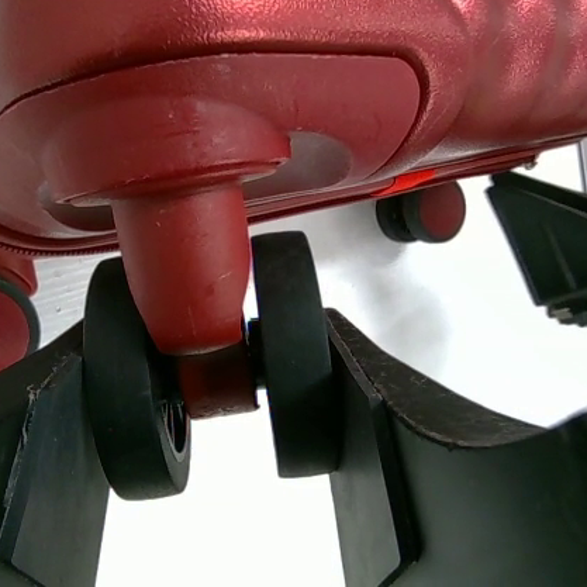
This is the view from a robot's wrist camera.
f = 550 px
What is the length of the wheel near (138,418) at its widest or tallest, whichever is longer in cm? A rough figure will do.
5 cm
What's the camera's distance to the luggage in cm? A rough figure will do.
7 cm
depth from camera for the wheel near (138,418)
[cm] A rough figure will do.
10 cm
